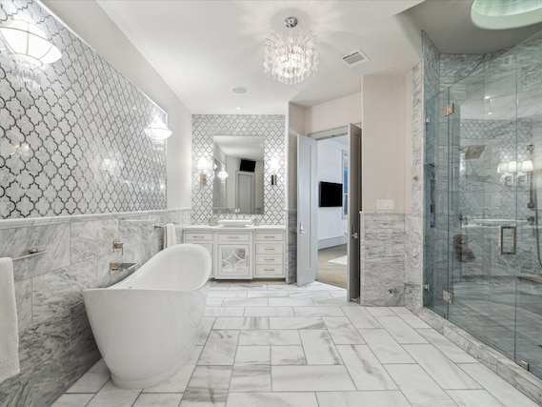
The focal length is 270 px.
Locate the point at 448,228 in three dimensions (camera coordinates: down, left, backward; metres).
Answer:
(0.26, -1.88, -2.85)

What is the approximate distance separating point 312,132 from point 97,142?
318cm

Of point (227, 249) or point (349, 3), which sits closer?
point (349, 3)

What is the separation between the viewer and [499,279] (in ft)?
8.25

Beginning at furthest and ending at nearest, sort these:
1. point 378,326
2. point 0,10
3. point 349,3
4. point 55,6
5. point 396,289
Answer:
point 396,289
point 378,326
point 349,3
point 55,6
point 0,10

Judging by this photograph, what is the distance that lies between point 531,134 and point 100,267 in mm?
3641

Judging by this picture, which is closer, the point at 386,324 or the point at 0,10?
the point at 0,10

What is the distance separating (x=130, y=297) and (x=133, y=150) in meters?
1.58

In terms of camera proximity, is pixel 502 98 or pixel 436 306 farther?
pixel 436 306

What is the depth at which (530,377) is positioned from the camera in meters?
1.80

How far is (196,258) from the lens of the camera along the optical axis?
3078mm

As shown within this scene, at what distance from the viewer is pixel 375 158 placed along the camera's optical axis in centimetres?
340

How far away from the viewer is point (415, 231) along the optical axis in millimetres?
3122

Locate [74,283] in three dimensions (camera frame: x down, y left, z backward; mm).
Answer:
(557, 1367, -1826)

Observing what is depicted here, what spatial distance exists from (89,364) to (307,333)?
1856 mm

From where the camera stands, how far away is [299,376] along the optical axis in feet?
6.39

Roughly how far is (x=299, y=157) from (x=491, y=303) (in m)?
2.79

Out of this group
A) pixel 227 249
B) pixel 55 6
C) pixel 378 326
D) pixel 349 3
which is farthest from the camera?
pixel 227 249

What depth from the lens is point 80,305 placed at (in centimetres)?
189

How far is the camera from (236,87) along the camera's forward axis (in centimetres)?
365

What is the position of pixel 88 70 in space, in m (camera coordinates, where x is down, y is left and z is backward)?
(-1.00, 1.37, -1.97)

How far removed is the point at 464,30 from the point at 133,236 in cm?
396

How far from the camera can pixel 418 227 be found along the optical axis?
10.1ft
